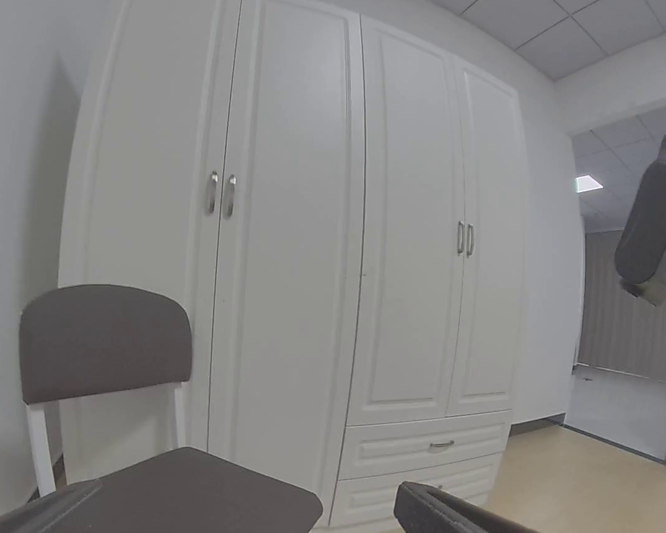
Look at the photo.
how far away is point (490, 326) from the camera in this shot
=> about 114.3 centimeters
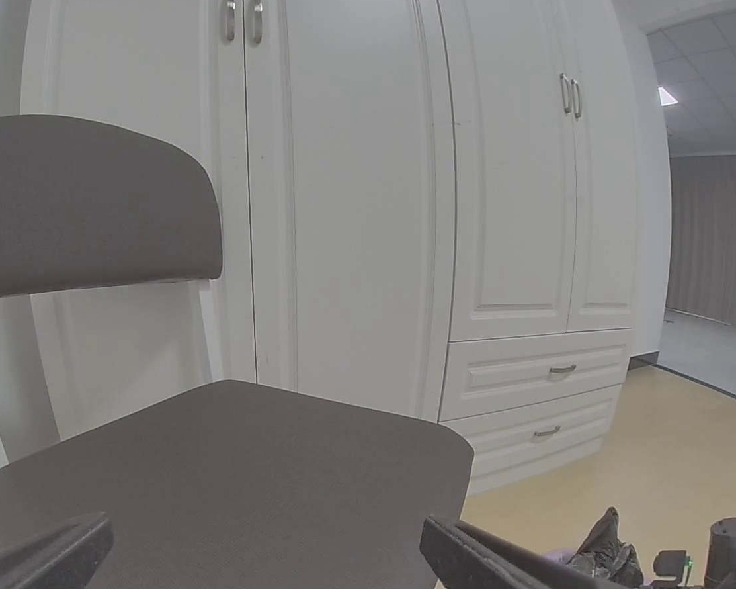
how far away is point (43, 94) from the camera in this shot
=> about 37.3 centimeters
